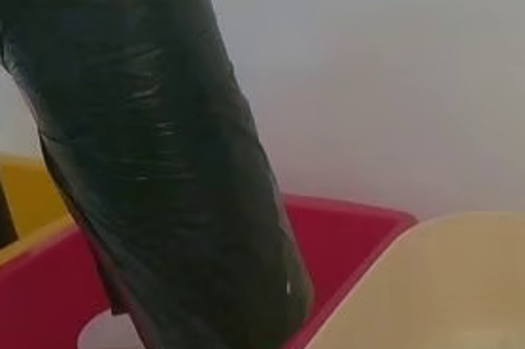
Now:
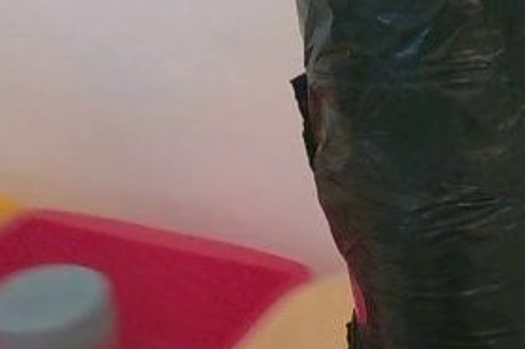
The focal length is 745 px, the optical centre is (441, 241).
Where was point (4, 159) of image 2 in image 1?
hidden
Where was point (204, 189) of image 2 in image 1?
[309, 159]
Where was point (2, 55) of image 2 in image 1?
hidden
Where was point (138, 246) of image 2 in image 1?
hidden
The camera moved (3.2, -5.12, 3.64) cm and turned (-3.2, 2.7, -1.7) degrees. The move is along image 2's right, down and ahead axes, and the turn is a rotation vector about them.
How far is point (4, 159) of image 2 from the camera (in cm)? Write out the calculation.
Match in image 1: hidden, so can't triangulate
Depth by eye ≈ 45.6 cm
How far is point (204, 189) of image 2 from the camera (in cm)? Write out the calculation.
Match in image 1: (309, 159)
Lens distortion: small
Without the rotation = (309, 159) rotated by (3.2, -2.7, 1.7) degrees = (274, 111)
Shift in y = 111 − 189 = -78 px
Pixels from centre = 111 − 241 = -130 px
Depth = (focal length × move down − pixels from centre × move ahead) ÷ shift = (745 × (-5.12) − (-130) × 3.64) ÷ (-78) = (-3814.4 − (-473.2)) ÷ (-78) = -3341.2 ÷ (-78) = 42.8 cm
